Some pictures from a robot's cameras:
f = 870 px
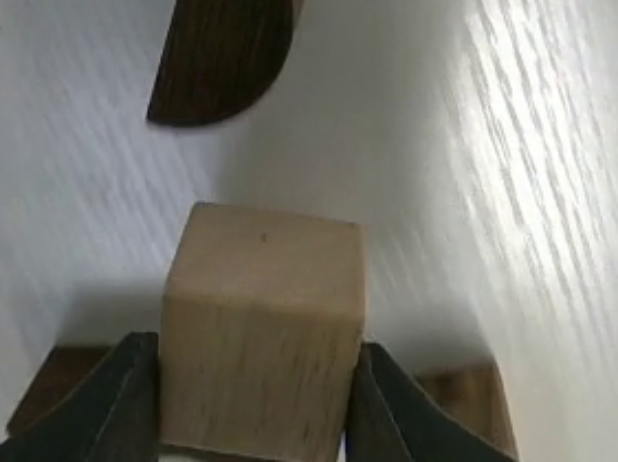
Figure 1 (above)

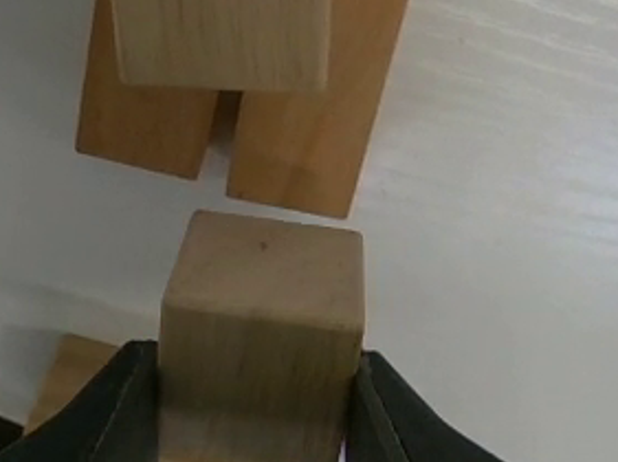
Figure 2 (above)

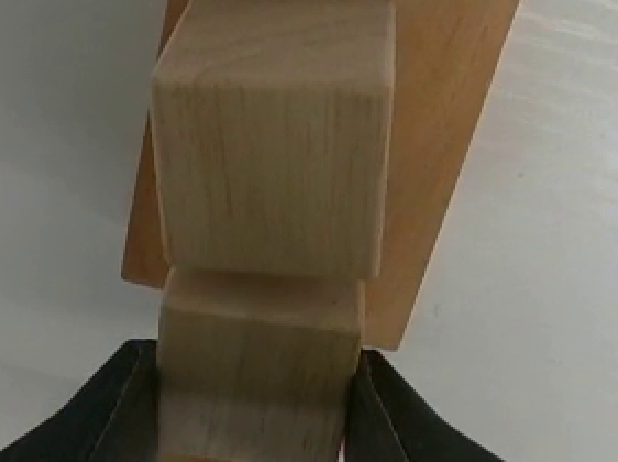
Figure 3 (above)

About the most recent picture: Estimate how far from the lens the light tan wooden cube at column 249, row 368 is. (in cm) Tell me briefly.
Estimated at 13 cm.

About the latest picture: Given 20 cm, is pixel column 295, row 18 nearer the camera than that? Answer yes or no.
Yes.

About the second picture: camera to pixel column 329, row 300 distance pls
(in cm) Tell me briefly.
About 13 cm from the camera.

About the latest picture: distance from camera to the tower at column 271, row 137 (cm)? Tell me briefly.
Roughly 11 cm.

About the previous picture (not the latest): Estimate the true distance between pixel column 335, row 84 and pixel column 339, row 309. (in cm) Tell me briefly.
Around 5 cm.

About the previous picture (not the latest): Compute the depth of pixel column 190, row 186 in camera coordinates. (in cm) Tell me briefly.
Maybe 18 cm.

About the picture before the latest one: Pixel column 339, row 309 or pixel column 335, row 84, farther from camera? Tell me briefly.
Looks like pixel column 335, row 84.

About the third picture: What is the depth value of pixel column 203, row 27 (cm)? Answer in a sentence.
I'd estimate 11 cm.

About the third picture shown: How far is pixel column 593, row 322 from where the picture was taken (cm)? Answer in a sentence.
I'd estimate 17 cm.

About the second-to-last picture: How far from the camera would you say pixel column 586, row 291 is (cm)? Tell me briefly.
About 19 cm from the camera.

